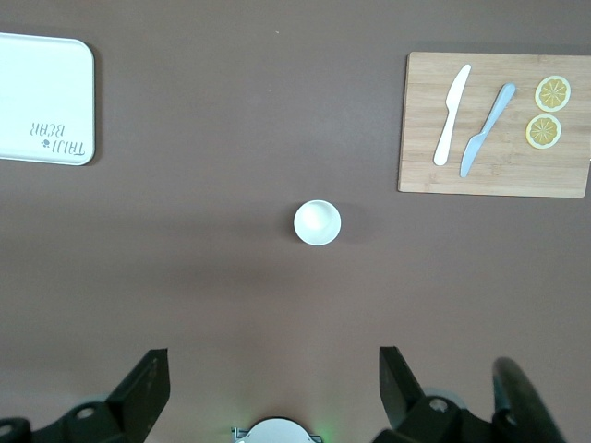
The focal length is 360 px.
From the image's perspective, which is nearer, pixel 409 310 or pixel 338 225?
pixel 338 225

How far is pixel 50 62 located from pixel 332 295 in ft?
2.20

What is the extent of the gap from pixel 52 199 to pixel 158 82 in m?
0.31

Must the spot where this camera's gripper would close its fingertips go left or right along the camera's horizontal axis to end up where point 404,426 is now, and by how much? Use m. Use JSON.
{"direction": "right", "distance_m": 0.039}

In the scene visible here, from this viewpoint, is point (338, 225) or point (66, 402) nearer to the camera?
point (338, 225)

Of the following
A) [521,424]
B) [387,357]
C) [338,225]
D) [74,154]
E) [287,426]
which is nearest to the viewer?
[521,424]

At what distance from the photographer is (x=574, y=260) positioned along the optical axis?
66.5 cm

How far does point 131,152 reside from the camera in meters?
0.66

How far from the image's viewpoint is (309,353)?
716 mm

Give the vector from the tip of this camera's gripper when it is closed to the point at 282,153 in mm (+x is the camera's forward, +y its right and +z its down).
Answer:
(490, -18, -186)

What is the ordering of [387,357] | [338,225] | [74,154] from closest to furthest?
[387,357] < [338,225] < [74,154]

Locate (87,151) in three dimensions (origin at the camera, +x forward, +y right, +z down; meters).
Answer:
(0.658, -0.390, -0.132)

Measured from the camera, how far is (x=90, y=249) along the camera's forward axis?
69.7 centimetres

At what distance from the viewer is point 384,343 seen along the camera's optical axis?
70.7 cm

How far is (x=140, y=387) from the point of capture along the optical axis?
0.12 meters

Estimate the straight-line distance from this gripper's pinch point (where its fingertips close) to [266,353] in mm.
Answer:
595

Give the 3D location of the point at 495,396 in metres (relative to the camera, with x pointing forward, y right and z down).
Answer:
(0.106, 0.059, 0.052)

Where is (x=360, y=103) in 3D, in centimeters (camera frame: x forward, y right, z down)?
(63.3, 11.2, -21.2)

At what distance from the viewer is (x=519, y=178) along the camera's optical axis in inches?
25.08

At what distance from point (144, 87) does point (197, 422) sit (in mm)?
680

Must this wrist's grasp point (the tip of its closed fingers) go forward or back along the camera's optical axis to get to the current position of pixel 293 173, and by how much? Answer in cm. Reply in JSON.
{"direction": "forward", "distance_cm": 49.5}

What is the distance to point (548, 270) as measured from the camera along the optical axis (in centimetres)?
67.1

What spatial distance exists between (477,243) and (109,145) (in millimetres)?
712

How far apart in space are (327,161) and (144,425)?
22.41 inches

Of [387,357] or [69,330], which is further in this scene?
[69,330]

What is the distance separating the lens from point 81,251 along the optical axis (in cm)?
69.8

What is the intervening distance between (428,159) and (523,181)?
0.18 meters
